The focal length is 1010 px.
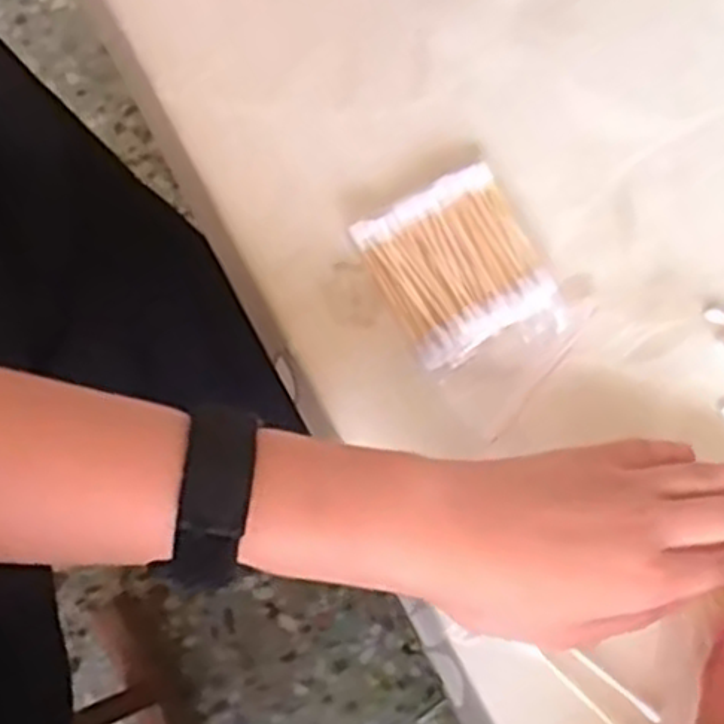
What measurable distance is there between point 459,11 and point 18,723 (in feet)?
1.276

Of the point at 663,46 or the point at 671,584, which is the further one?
the point at 663,46

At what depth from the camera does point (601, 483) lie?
0.367m

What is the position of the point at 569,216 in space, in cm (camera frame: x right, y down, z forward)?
(9.2, -6.4, 45.0)

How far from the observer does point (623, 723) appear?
392 mm

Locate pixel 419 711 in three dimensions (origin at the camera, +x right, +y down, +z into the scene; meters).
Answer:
(0.044, 0.269, 0.772)

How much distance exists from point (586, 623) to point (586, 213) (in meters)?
0.185

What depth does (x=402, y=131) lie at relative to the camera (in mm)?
456

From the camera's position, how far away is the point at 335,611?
2.591 ft

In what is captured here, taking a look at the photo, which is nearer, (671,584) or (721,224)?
(671,584)

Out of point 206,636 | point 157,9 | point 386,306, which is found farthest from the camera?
point 206,636

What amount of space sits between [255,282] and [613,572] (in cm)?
19.5

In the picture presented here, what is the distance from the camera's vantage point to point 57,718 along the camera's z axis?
0.471 m

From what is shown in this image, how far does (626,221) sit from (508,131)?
0.066 metres

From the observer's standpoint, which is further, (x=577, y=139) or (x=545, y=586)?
(x=577, y=139)

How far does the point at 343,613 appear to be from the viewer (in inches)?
31.09

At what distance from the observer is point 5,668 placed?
0.470 m

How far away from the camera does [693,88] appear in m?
0.466

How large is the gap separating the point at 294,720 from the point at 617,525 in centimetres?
48.8

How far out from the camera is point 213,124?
1.517 feet

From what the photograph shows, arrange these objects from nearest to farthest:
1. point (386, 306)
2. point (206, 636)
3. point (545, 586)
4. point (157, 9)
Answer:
point (545, 586) → point (386, 306) → point (157, 9) → point (206, 636)

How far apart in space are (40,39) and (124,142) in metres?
0.138

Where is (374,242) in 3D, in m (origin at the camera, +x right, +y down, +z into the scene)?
(0.005, -0.051, 0.432)
